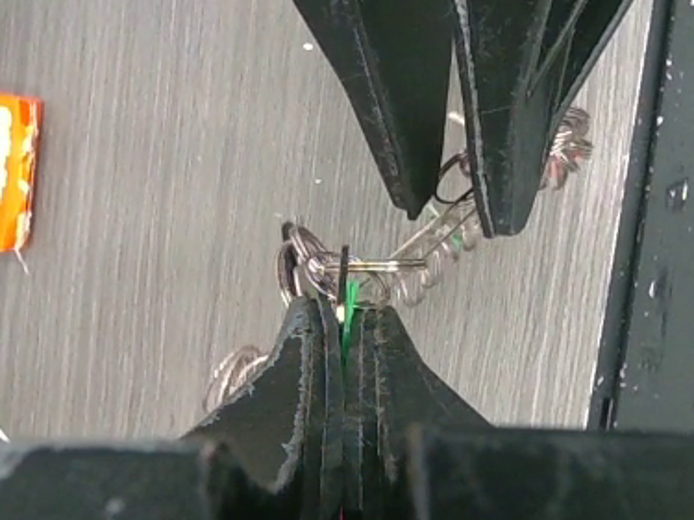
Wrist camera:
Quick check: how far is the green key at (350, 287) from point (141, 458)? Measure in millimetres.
Best guess: 109 mm.
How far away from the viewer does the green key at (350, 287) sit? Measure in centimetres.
Close to 14.2 cm.
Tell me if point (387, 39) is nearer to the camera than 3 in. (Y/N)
N
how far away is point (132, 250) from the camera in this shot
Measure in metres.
Looks like 0.467 m.
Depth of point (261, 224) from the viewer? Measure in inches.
Roughly 17.4 in.
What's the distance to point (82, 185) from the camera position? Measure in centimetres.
Roughly 47.3 cm.
